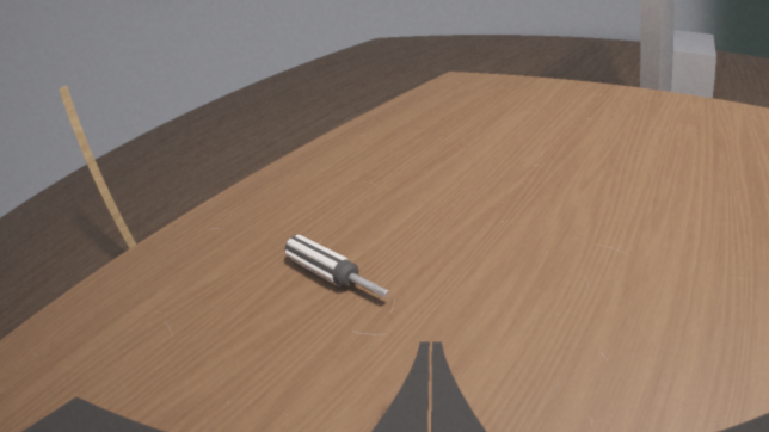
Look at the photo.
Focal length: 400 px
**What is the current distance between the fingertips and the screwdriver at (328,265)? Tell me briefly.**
Approximately 5.4 inches.

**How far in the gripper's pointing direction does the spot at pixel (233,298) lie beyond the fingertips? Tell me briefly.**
Close to 4.8 inches.

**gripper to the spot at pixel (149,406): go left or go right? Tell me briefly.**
Should be left.

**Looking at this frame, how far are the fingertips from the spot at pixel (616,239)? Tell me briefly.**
It's 7.4 inches.

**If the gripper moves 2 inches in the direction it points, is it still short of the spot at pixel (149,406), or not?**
Nope

